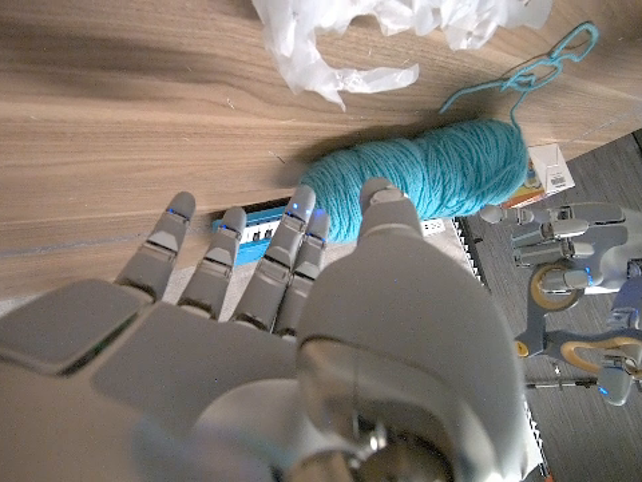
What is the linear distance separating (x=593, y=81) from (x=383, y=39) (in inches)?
14.06

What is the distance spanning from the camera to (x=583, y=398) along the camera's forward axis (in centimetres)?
186.3

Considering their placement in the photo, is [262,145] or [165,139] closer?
[165,139]

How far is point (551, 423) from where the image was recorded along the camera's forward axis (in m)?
1.991

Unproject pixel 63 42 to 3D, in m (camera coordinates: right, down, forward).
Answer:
(-0.134, -0.096, 0.143)

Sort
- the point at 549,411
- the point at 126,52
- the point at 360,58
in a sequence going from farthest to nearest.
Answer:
the point at 549,411 > the point at 360,58 > the point at 126,52

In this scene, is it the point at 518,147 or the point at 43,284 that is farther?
the point at 43,284

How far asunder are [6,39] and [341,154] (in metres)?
0.271

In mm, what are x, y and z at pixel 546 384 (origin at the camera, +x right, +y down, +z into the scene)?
(1354, 814, 1957)

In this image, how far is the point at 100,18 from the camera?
0.141 m

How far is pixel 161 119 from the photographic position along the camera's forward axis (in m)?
0.216

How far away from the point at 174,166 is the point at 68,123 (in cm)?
9.6

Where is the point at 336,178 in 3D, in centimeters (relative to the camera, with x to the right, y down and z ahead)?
(1.4, -6.1, 32.5)

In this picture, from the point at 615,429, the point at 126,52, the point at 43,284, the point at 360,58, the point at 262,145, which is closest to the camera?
the point at 126,52

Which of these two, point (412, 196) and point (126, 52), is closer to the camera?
point (126, 52)

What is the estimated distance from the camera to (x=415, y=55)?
0.832 ft

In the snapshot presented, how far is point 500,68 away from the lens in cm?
31.8

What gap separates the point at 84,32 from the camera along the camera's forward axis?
143 mm

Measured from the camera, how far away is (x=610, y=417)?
5.907 ft

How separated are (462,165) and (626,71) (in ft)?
0.862

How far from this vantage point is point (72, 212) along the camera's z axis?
11.47 inches

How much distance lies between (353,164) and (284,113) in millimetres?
99

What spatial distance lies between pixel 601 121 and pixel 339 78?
667 mm
